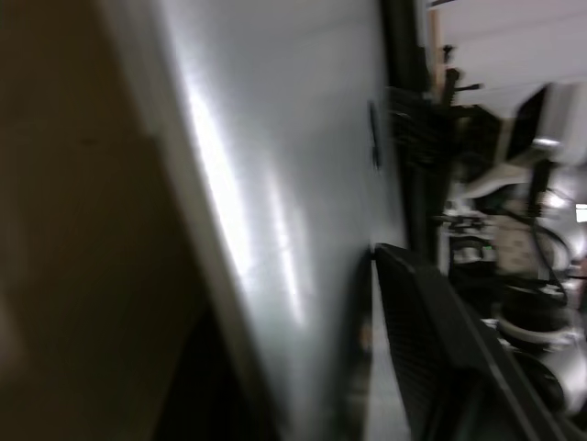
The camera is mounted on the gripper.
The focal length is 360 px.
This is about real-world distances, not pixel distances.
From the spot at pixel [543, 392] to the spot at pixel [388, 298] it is 12.8 in.
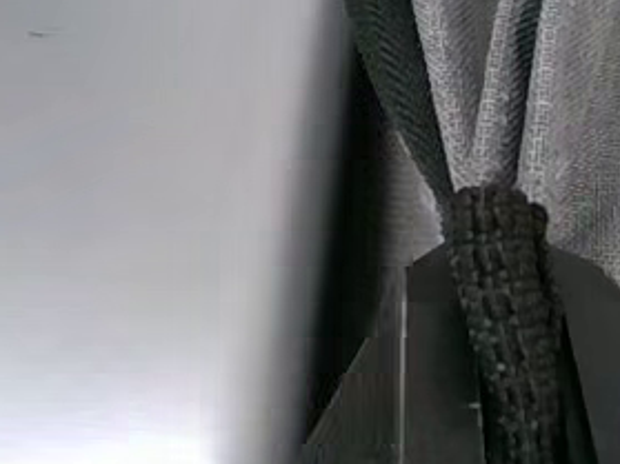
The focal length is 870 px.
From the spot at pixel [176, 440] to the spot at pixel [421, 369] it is 2.3 in.
